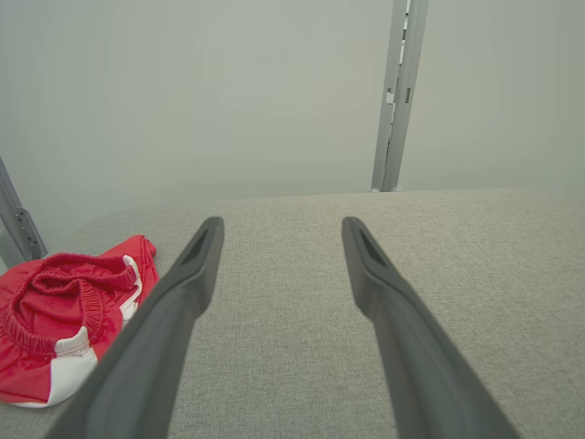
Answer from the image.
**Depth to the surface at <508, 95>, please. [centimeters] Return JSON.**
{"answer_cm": 73.4}

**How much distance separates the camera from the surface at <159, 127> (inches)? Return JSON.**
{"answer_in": 27.3}

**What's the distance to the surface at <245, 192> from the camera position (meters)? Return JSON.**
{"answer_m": 0.802}

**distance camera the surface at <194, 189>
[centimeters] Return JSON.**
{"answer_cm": 78.2}

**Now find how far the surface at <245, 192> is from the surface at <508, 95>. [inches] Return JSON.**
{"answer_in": 27.2}

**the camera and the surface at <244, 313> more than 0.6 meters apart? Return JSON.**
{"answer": false}

